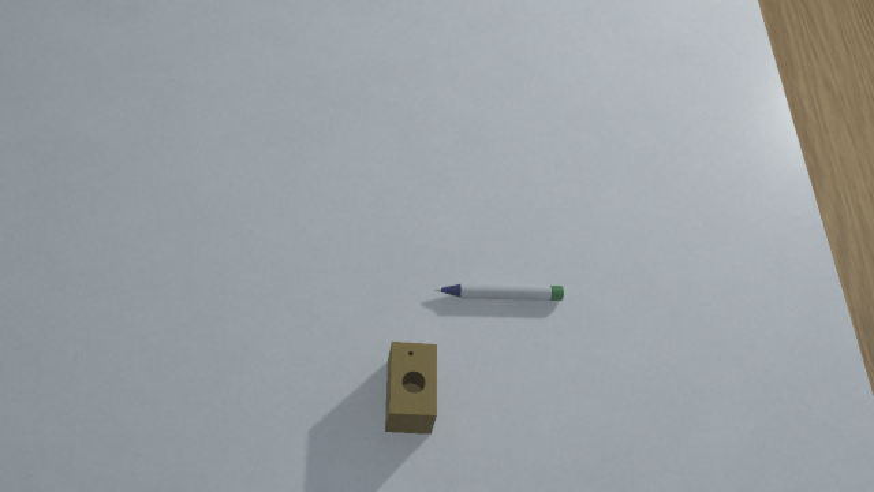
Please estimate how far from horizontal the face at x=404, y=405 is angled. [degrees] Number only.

0

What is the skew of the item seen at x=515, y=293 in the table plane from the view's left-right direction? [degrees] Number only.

2

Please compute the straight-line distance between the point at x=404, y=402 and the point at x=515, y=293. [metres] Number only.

0.16

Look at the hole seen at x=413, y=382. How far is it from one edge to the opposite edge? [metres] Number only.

0.02

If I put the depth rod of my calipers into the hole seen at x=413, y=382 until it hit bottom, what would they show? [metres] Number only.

0.02

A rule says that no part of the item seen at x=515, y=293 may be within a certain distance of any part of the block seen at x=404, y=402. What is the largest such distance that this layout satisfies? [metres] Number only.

0.07

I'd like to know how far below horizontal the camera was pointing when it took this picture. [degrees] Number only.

57

